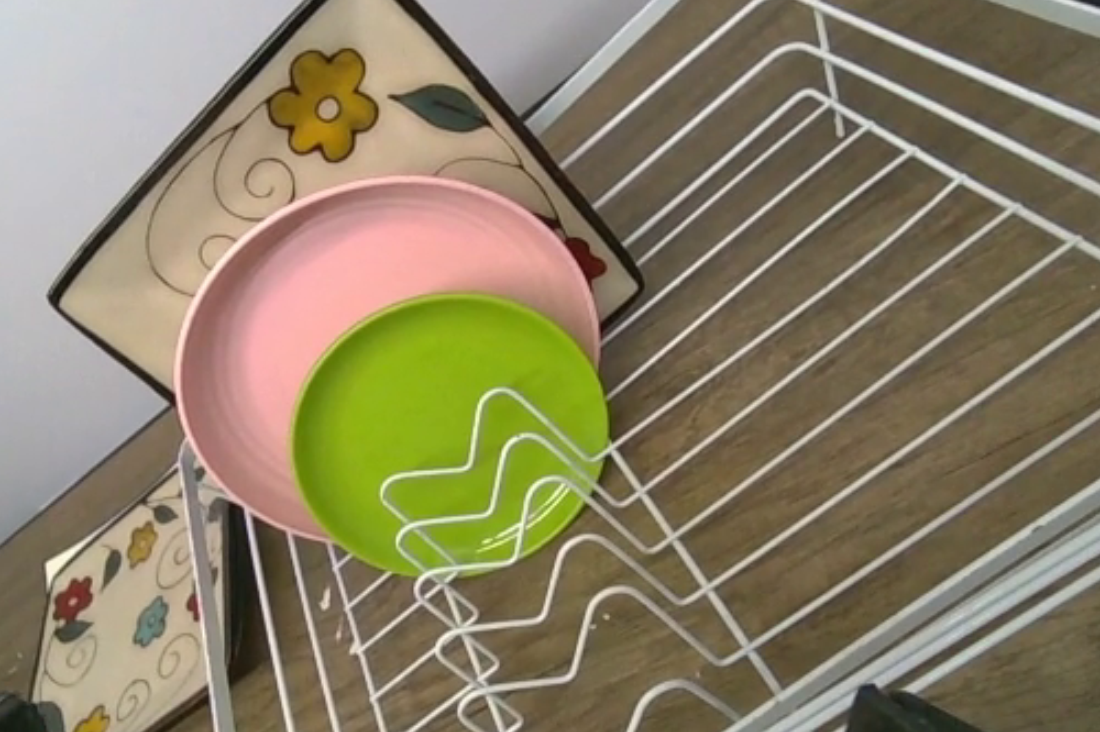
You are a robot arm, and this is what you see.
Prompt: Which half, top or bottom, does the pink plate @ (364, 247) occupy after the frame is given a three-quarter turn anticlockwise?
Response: top

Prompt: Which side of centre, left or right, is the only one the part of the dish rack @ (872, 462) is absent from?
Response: left

